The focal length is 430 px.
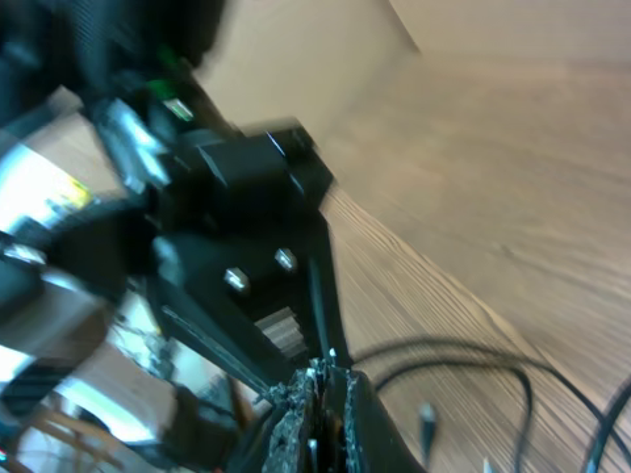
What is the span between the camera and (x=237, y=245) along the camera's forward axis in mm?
157

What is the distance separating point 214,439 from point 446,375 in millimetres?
321

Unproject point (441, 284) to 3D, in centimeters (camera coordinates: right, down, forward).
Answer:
(16.4, 6.3, 54.9)

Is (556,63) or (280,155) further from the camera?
(556,63)

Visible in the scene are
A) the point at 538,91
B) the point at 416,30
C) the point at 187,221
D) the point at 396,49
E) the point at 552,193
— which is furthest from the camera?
the point at 396,49

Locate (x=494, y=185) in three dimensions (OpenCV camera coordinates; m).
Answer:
(0.253, -0.072, 0.586)

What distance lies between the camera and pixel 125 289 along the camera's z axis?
0.528 ft

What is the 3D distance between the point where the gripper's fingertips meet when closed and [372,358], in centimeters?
48.0

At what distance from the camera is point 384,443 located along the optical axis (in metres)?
0.061

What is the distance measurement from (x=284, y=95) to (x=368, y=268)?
52.6cm

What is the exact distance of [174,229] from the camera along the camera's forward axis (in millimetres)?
153

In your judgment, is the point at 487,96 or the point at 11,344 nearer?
the point at 11,344

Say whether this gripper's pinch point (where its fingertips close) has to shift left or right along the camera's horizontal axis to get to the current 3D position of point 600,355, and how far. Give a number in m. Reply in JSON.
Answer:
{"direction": "right", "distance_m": 0.255}

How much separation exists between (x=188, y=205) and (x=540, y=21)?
2.247 feet

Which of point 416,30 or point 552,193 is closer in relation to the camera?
point 552,193

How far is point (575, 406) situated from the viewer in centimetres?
36.3

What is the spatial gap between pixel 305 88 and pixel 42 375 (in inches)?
37.52

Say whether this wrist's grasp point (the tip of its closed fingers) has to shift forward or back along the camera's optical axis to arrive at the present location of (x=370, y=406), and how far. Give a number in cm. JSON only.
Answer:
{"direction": "back", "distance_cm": 2.2}

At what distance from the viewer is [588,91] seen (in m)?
0.571

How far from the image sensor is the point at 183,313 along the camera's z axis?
6.39 inches

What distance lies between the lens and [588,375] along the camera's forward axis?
37.1 cm

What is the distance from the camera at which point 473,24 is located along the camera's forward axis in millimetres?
759

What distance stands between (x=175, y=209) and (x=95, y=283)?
3.6 cm

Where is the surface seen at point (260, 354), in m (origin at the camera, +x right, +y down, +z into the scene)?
(-0.019, 0.040, 0.148)

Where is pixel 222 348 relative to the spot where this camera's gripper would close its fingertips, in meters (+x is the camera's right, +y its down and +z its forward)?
(-0.039, 0.006, 0.060)

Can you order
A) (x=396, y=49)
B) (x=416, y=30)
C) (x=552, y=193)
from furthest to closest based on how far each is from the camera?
(x=396, y=49) → (x=416, y=30) → (x=552, y=193)

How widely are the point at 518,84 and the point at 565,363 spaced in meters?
0.484
